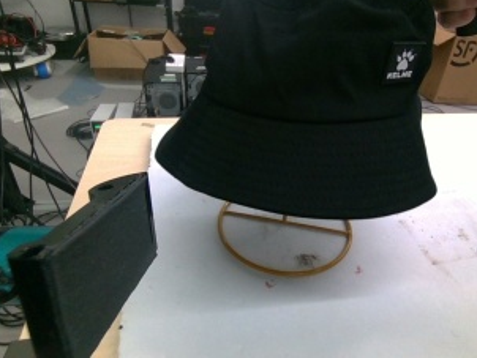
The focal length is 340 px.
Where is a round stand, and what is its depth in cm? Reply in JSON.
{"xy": [304, 259], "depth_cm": 37.3}
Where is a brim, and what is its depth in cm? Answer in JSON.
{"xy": [330, 171], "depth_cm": 23.6}
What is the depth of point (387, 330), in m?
0.310
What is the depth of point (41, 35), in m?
2.610
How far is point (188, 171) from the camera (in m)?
0.243
